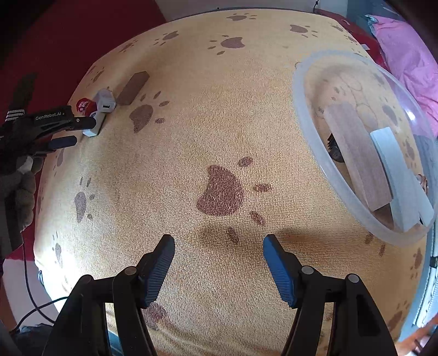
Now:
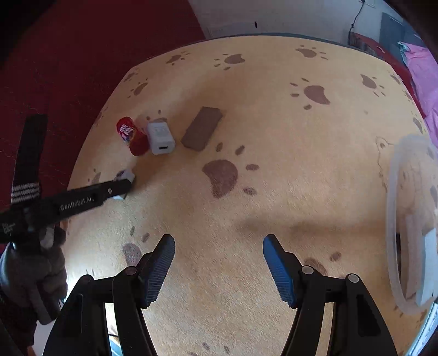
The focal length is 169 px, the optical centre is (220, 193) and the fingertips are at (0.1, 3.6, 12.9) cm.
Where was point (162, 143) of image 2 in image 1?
[105, 103]
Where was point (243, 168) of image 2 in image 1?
[157, 106]
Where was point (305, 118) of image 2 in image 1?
[216, 61]
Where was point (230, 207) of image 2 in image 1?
[145, 136]
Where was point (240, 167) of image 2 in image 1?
[155, 106]
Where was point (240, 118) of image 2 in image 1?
[162, 74]
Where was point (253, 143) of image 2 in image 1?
[168, 87]
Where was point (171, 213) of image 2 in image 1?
[106, 155]
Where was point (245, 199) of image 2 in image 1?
[156, 127]
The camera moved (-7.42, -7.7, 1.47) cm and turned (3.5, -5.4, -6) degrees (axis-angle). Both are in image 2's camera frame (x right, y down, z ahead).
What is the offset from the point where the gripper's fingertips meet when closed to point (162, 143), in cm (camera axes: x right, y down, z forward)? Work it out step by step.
Same point in image 1: (105, 103)
Lens distortion: too large to triangulate
Depth ~ 19.3 cm
Right of the camera ~ -7.1 cm
Down from the camera ~ -6.1 cm
Offset = (right, down, depth) - fingertips = (-7.1, -6.1, 19.3) - (0.1, 3.6, 12.9) = (-7.2, -9.7, 6.4) cm
Between the fingers? no
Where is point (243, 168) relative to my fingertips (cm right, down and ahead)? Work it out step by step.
Same point in image 1: (157, 106)
Lens distortion: too large to triangulate
Depth ~ 17.8 cm
Right of the camera = (x - centre x) * depth / focal length = (243 - 220) * 17.8 / 169 = 2.4 cm
Down from the camera = (y - centre y) * depth / focal length = (168 - 193) * 17.8 / 169 = -2.6 cm
Offset = (right, down, depth) - fingertips = (2.4, -2.6, 17.8) - (0.1, 3.6, 12.9) = (2.3, -6.2, 4.9) cm
Between the fingers? no
